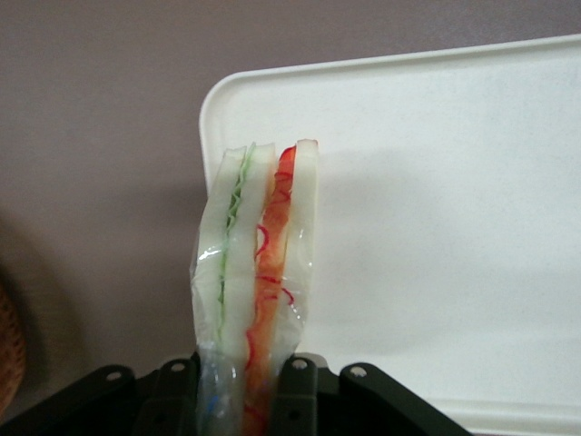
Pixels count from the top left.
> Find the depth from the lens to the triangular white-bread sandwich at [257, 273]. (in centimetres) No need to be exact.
14 cm.
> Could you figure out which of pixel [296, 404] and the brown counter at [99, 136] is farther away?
The brown counter at [99, 136].
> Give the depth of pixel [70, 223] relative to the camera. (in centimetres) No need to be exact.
30 cm.
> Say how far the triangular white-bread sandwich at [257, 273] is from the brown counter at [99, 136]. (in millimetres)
212 mm.
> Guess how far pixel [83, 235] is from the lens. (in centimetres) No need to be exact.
30 cm.
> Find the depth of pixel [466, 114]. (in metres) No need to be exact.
0.22 m.
